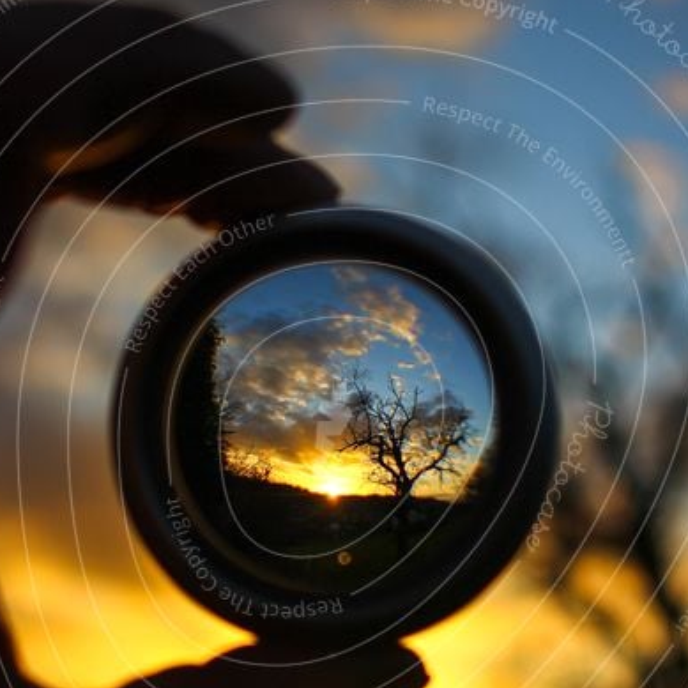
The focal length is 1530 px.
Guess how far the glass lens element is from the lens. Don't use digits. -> Twenty-two centimetres.
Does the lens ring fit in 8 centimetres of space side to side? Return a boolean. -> True
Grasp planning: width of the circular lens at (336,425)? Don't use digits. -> Six centimetres.
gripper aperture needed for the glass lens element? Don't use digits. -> Five centimetres.
